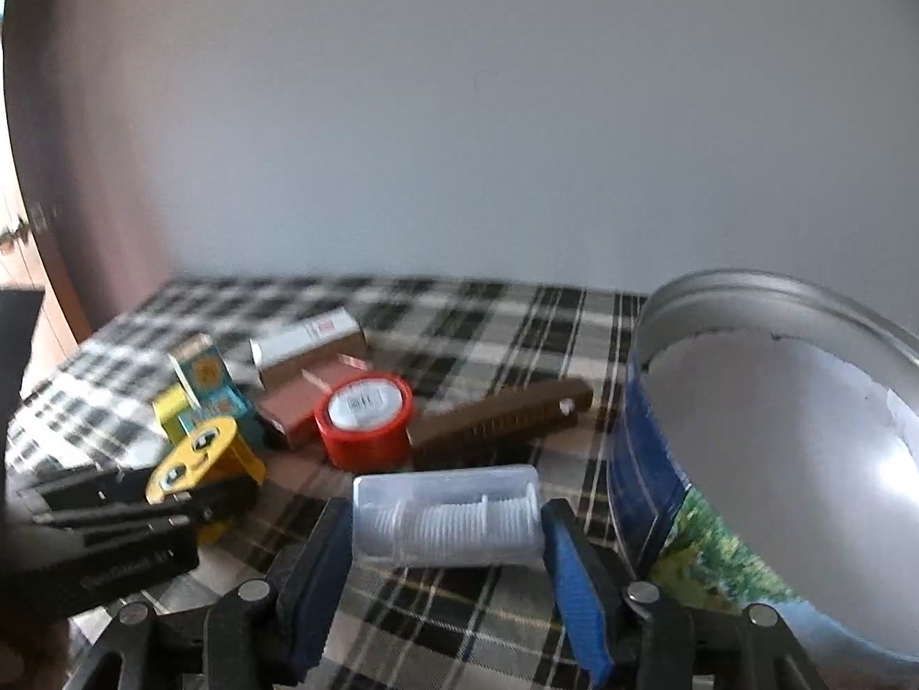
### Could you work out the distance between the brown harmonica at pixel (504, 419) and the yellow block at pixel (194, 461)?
15.4 cm

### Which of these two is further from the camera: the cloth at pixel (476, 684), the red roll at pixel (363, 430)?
The red roll

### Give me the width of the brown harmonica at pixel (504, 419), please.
2.3 cm

